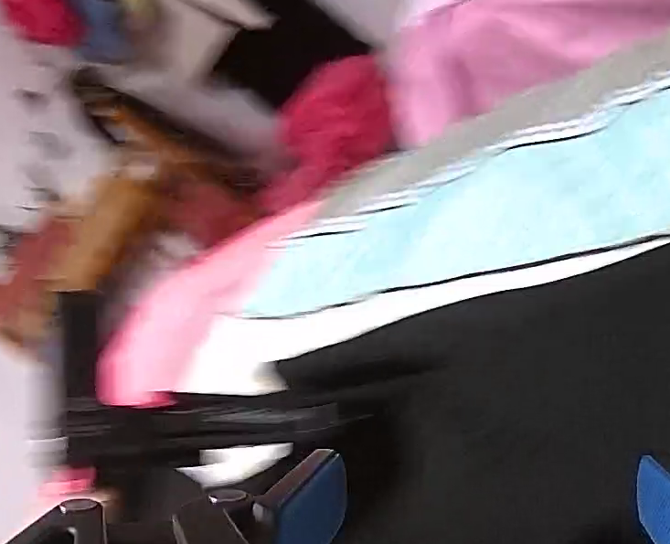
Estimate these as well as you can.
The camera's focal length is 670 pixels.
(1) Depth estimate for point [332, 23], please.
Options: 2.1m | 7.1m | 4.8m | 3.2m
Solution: 2.1m
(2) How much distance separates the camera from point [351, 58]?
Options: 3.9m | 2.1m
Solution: 2.1m
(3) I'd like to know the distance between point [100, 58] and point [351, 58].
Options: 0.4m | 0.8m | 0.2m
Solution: 0.8m
